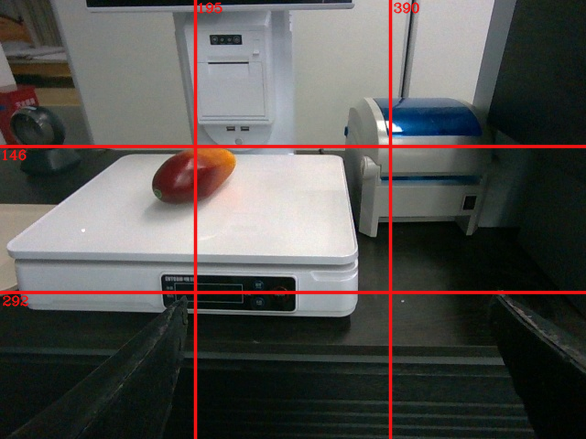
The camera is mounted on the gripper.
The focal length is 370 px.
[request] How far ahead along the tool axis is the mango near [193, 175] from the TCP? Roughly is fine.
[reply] About 12 in.
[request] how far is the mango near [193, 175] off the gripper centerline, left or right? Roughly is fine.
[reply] Approximately 5 in left.
